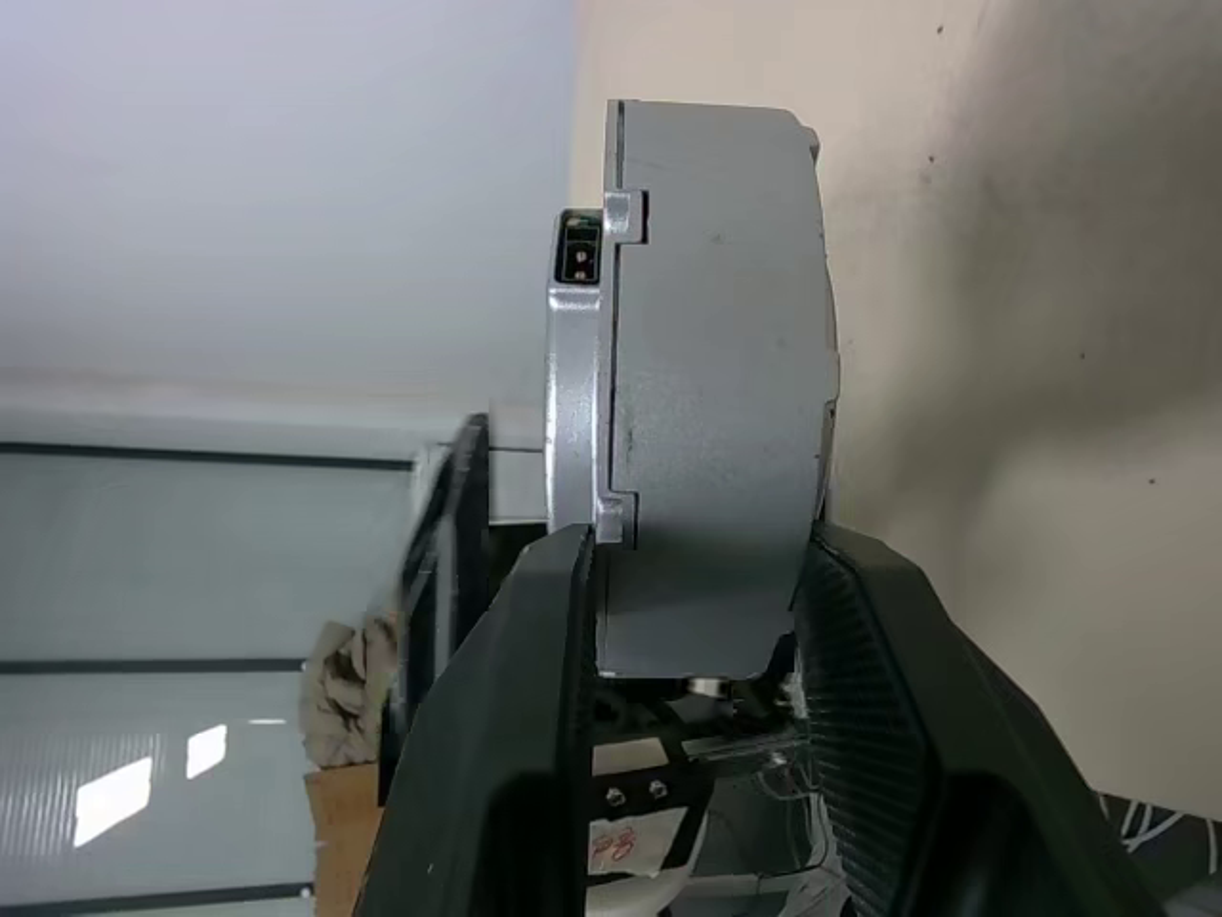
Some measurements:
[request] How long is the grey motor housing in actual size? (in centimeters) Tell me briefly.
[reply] close to 7.8 cm
